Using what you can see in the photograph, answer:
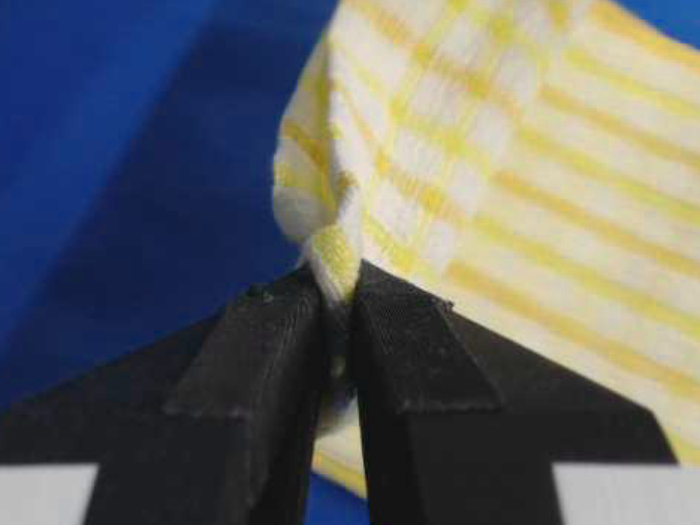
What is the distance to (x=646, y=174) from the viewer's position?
23.1 centimetres

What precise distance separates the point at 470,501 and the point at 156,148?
178 millimetres

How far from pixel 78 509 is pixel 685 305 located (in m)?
0.182

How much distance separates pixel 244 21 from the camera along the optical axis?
0.246m

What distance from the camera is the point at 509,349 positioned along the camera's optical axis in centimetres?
9.9

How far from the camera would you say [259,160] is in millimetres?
231

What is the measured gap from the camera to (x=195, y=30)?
24.5cm

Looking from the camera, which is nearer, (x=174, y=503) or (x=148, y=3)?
(x=174, y=503)

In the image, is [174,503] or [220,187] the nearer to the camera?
[174,503]

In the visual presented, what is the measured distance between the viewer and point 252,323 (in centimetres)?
11.2

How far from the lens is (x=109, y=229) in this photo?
223 mm

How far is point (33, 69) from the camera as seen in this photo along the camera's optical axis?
239 millimetres

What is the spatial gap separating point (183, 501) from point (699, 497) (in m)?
0.037

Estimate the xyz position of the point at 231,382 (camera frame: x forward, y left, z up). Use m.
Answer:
(0.087, 0.011, -0.011)

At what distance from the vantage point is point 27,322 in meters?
0.215

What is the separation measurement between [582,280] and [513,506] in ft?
0.517

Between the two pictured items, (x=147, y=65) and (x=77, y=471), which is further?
(x=147, y=65)

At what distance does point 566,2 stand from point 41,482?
19.5 cm

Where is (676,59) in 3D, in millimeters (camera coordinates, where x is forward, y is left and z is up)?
(244, -83, 52)

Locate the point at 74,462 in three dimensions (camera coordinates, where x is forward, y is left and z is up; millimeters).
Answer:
(72, 21, -15)

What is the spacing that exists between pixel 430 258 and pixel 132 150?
0.256 feet
